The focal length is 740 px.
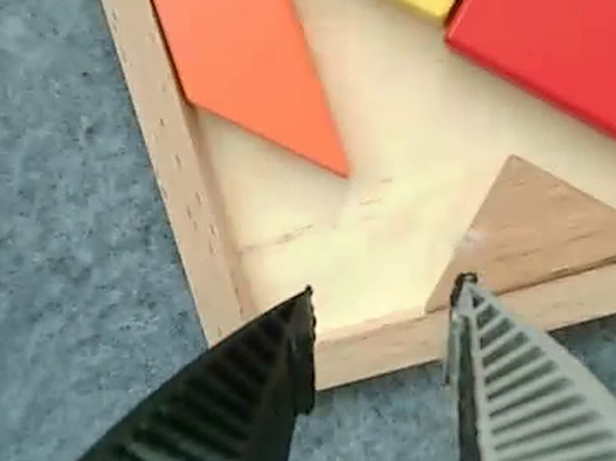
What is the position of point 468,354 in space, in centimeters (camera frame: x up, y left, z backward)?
(-1.8, -2.3, -10.9)

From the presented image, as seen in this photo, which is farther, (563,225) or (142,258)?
(142,258)

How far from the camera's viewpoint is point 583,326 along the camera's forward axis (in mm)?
148

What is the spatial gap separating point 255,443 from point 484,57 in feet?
0.268

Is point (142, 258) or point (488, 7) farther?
point (142, 258)

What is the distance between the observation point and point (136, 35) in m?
0.149

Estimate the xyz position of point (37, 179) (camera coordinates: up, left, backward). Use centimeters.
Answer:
(1.1, 5.8, -16.6)

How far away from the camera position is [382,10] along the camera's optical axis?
5.75 inches

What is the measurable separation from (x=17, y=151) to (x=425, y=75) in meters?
0.089

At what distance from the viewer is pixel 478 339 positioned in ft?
0.360

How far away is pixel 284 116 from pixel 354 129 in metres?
0.015

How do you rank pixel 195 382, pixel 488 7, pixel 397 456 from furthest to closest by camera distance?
pixel 397 456 > pixel 488 7 > pixel 195 382

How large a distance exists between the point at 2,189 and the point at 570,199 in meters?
0.120

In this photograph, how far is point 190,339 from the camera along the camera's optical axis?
164mm

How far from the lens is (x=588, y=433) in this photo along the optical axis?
0.291 feet

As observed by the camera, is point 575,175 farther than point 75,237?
No

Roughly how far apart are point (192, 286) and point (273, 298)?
0.66 inches

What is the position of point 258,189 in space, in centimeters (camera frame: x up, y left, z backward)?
(0.9, 1.0, -15.5)

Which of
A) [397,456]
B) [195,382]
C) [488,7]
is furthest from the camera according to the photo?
[397,456]

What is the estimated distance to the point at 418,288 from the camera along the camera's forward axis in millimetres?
152

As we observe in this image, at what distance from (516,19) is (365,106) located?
34 millimetres

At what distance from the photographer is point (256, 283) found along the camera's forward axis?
0.517ft

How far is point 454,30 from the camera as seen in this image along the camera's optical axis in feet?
0.449
